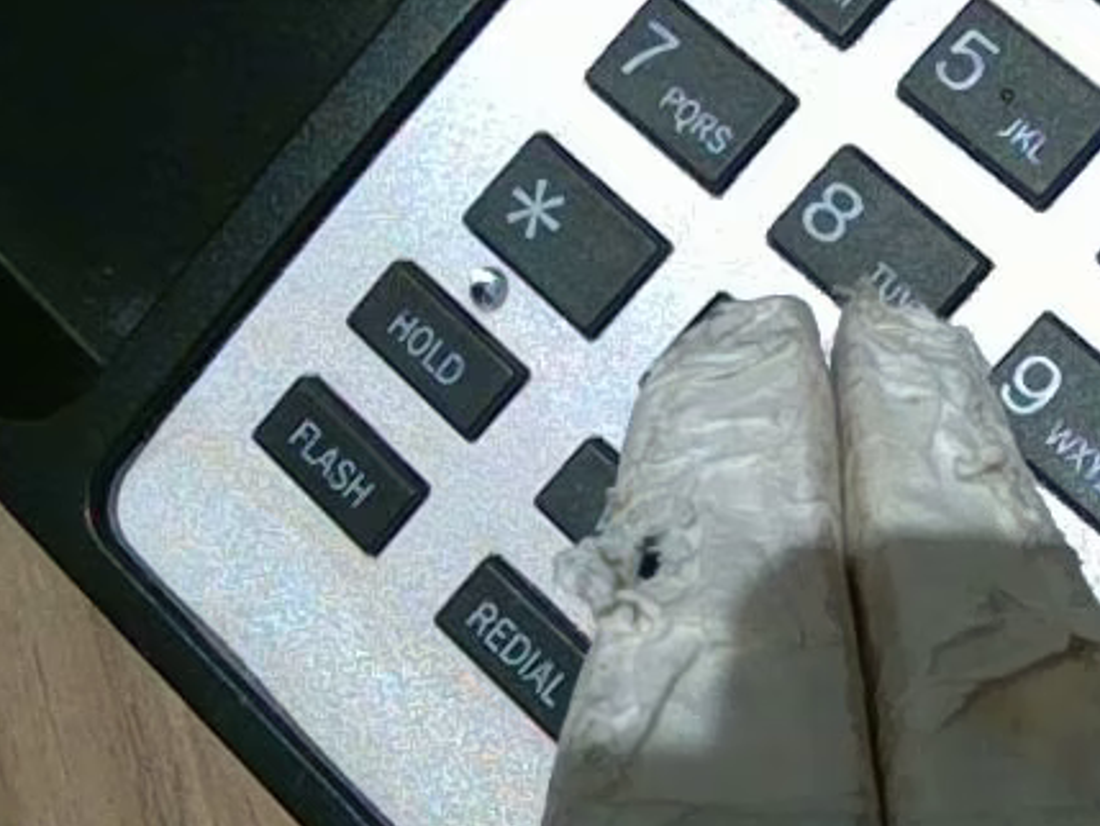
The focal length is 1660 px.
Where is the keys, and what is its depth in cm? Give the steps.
Pixel: (1008, 101)
Edge pixels: (937, 40), (1084, 163)
Size in the image = √((1084 - 937)² + (163 - 40)²) = 192 px
True size ≈ 1.5 cm
Distance from the camera = focal length · true size / size in the image = 1660 · 1.5 / 192 = 13.0 cm
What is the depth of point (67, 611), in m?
0.17
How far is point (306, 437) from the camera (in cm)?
14.0
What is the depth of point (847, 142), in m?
0.13
